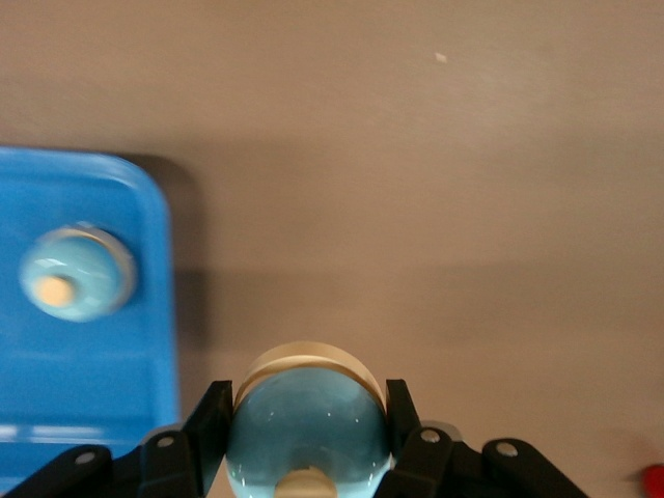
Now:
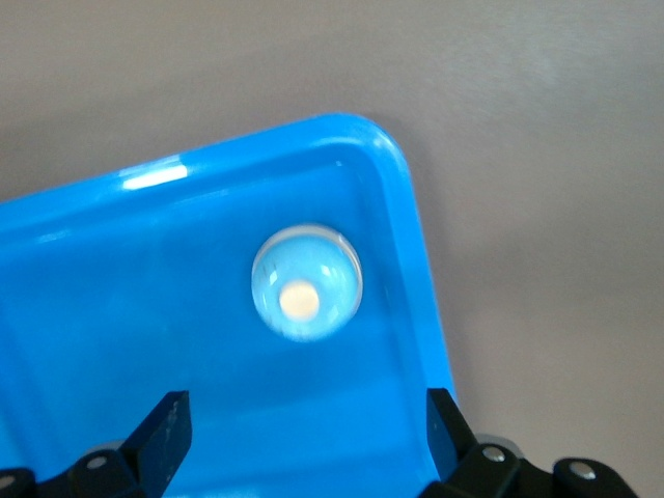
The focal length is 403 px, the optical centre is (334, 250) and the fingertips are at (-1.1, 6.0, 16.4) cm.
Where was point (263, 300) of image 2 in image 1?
[26, 284]
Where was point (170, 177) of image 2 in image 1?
out of view
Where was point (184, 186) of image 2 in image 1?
out of view
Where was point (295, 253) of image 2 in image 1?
[61, 254]
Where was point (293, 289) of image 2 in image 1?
[50, 282]
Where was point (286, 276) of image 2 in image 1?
[48, 271]
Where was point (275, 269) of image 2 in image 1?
[40, 263]
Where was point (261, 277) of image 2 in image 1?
[28, 266]
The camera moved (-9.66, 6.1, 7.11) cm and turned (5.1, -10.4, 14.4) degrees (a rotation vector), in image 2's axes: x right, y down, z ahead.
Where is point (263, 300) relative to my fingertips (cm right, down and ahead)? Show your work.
Same point in image 1: (26, 284)
Lens distortion: small
Without the rotation = (26, 284) rotated by (-5.1, 10.4, -14.4) degrees = (144, 375)
Disparity in x = 144 − 263 = -119 px
Pixels from centre = 144 − 334 = -190 px
Depth = (focal length × move right − pixels from centre × move ahead) / disparity = (403 × (-9.66) − (-190) × 7.11) / (-119) = (-3892.98 − (-1350.9)) / (-119) = -2542.08 / (-119) = 21.4 cm
Right of the camera = (x − centre x) × depth / focal length = (263 − 334) × 21.4 / 403 = -3.8 cm
Down from the camera = (y − centre y) × depth / focal length = (300 − 250) × 21.4 / 403 = 2.7 cm
From the fingertips = (right, down, depth) − fingertips = (-3.8, 2.7, 21.4) − (-1.1, 6.0, 16.4) = (-2.7, -3.3, 5.0) cm
Between the fingers? no
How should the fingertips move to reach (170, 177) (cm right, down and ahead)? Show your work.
Same point in image 1: out of view, so can't triangulate
Depth ≈ 19.9 cm
Right of the camera = (x − centre x) × depth / focal length = (170 − 334) × 19.9 / 403 = -8.1 cm
Down from the camera = (y − centre y) × depth / focal length = (177 − 250) × 19.9 / 403 = -3.6 cm
From the fingertips = (right, down, depth) − fingertips = (-8.1, -3.6, 19.9) − (-1.1, 6.0, 16.4) = (-7.0, -9.6, 3.5) cm
Between the fingers? no
